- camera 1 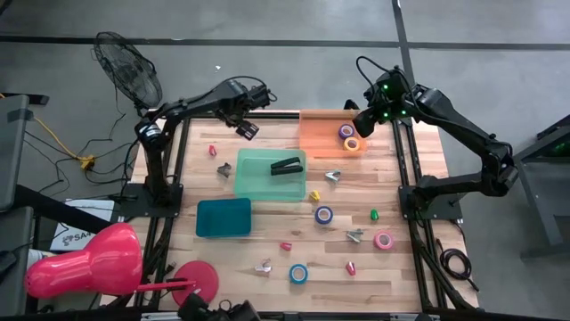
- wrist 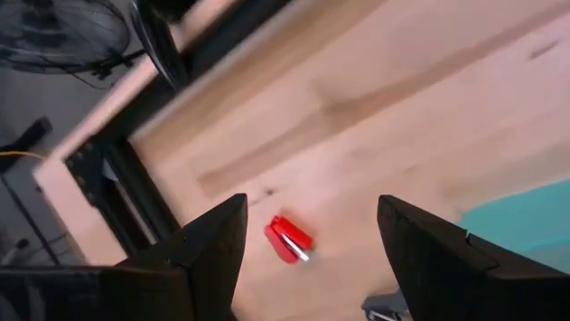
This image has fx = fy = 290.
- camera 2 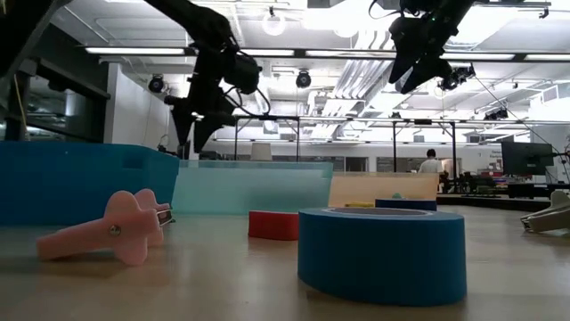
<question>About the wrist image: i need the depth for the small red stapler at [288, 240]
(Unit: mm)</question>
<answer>The depth is 240 mm.</answer>
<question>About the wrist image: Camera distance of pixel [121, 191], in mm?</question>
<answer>It's about 313 mm away.</answer>
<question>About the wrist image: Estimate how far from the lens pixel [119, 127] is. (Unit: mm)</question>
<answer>The camera is 279 mm from pixel [119, 127].</answer>
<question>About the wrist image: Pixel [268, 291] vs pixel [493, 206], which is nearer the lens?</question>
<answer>The closer one is pixel [493, 206].</answer>
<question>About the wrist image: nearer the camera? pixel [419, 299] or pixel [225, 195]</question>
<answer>Pixel [419, 299] is closest.</answer>
